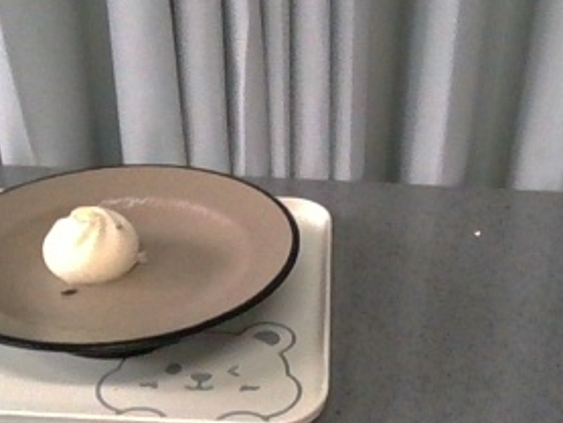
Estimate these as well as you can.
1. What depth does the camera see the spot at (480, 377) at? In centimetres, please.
45.0 centimetres
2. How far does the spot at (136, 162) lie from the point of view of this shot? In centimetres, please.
71.5 centimetres
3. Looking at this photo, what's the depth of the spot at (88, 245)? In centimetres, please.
48.6 centimetres
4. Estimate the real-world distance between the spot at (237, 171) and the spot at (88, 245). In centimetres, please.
24.3 centimetres
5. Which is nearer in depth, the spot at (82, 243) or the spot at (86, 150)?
The spot at (82, 243)
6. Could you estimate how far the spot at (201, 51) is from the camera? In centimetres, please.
66.5 centimetres
